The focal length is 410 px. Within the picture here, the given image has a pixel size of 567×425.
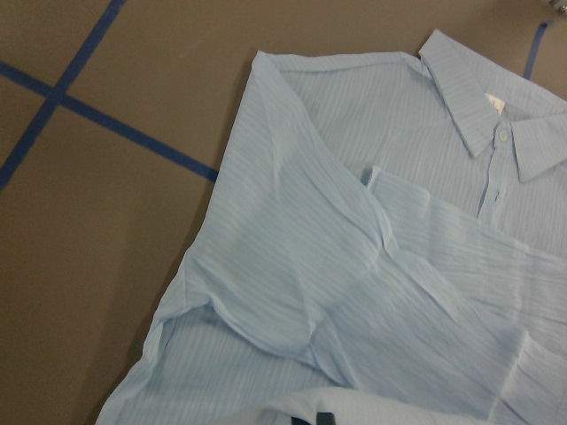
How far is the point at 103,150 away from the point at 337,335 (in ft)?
0.80

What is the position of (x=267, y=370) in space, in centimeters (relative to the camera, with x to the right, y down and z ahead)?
(-1.3, 12.4, 32.8)

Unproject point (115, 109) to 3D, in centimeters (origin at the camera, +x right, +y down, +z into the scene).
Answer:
(-13.5, -8.5, 33.1)

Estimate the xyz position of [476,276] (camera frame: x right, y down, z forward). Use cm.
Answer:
(18.5, 6.0, 39.7)

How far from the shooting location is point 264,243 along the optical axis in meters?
0.34

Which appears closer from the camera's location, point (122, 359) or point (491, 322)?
point (122, 359)

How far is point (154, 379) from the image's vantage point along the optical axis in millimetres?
301

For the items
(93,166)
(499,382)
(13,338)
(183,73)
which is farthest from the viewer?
(499,382)

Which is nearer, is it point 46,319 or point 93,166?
point 46,319

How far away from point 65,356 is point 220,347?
0.11m

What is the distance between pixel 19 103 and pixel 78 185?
0.08 m

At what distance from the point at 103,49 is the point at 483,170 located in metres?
0.38

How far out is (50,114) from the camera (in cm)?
31.6

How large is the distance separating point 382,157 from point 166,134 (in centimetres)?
19.7

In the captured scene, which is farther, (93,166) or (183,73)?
(183,73)

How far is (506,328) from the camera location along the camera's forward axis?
1.296 ft

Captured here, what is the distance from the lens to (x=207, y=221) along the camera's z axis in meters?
0.34

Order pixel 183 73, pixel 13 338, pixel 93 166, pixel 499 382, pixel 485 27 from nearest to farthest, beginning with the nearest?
pixel 13 338 → pixel 93 166 → pixel 183 73 → pixel 499 382 → pixel 485 27

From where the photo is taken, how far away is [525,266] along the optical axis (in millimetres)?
416

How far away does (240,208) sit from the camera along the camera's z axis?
0.34 meters

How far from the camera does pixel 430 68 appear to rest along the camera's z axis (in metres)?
0.42

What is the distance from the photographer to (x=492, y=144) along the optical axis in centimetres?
43.3

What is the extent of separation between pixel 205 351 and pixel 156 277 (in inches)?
2.70
